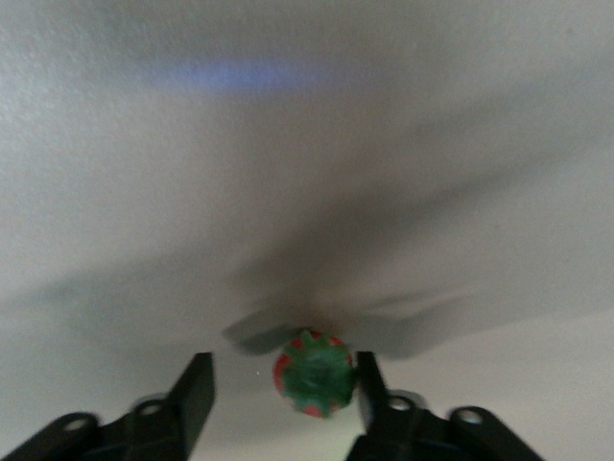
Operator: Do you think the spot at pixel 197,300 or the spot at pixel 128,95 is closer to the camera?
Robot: The spot at pixel 128,95
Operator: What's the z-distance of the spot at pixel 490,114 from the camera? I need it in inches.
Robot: 3.8 inches
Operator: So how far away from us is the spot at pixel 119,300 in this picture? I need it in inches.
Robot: 5.7 inches
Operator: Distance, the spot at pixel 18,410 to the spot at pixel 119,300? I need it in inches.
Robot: 4.8 inches
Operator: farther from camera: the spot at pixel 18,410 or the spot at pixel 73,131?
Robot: The spot at pixel 18,410
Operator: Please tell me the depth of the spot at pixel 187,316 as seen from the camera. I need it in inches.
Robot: 5.9 inches
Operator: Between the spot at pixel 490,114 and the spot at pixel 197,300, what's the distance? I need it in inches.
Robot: 4.6 inches
